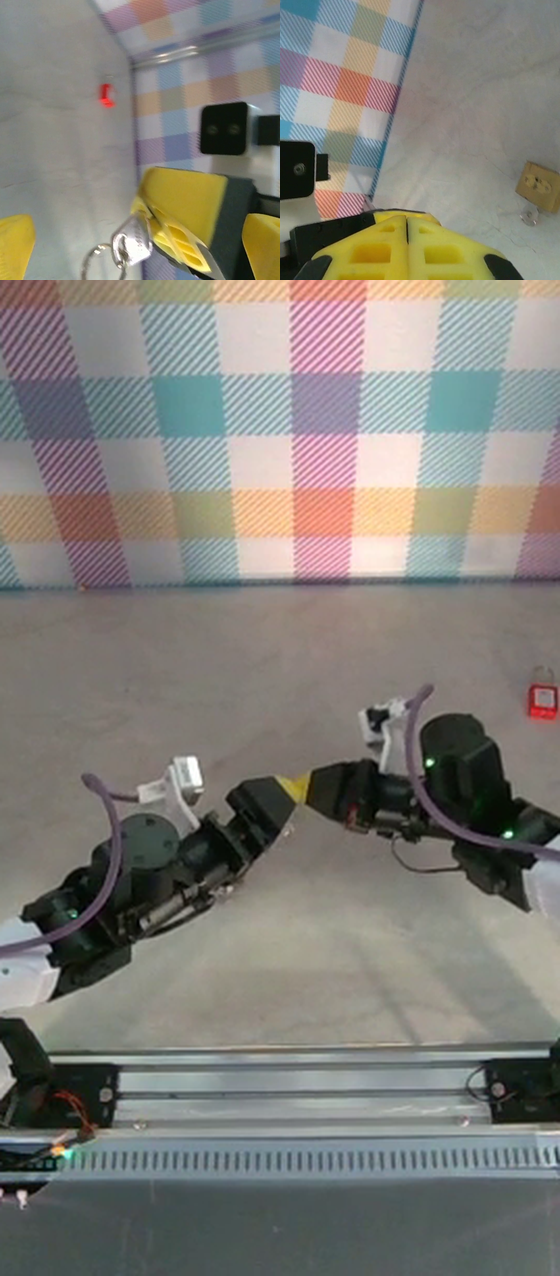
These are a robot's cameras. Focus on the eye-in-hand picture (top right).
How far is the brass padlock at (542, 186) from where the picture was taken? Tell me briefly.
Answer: The brass padlock at (542, 186) is at a depth of 10.2 in.
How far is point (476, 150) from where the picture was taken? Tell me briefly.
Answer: Point (476, 150) is at a depth of 14.7 in.
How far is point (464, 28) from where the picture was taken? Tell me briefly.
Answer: Point (464, 28) is at a depth of 18.3 in.
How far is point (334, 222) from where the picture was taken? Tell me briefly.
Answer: Point (334, 222) is at a depth of 6.8 in.
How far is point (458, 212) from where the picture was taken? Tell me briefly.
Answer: Point (458, 212) is at a depth of 15.0 in.
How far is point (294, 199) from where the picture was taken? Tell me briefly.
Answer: Point (294, 199) is at a depth of 6.4 in.
